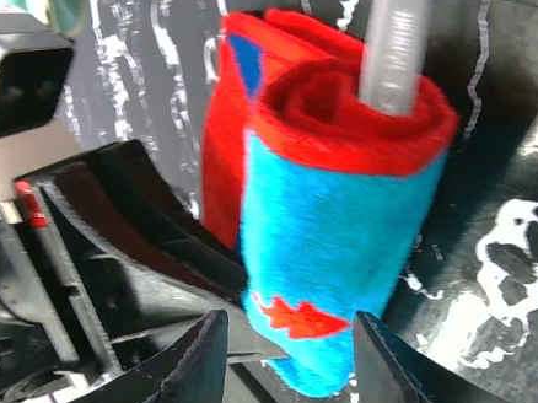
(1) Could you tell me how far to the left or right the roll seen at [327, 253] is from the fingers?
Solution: right by 1.2 centimetres
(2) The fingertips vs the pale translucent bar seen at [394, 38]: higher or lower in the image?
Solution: lower
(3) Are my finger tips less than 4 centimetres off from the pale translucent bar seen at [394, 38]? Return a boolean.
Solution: false
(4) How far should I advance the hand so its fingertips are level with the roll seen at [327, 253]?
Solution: 1.5 centimetres
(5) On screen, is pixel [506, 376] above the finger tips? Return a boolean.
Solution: false
